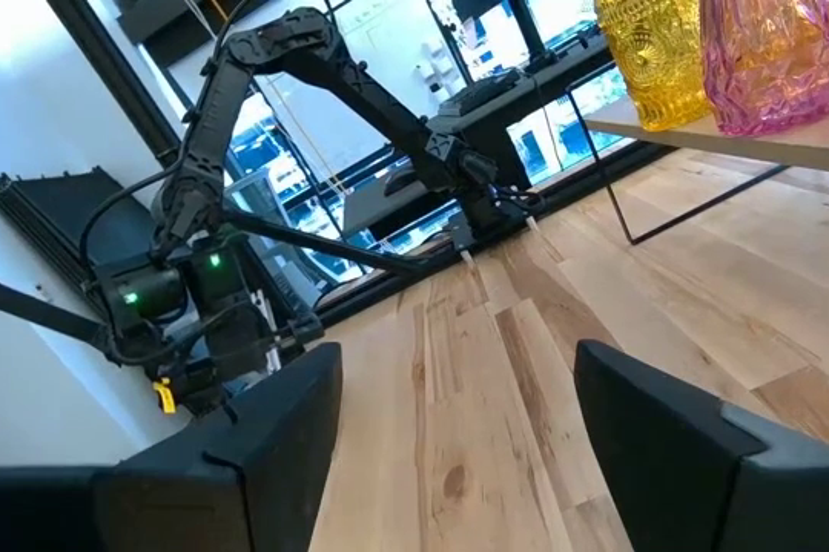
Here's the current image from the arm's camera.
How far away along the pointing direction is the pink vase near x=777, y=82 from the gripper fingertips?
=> Roughly 14.9 centimeters ahead of the tips.
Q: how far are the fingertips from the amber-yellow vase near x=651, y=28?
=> Approximately 30.1 centimeters.
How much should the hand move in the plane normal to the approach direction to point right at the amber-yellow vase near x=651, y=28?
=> You'd move 13.8 centimeters right and 9.3 centimeters up.
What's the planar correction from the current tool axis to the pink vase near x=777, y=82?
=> Go 15.6 centimeters right and 6.0 centimeters up.
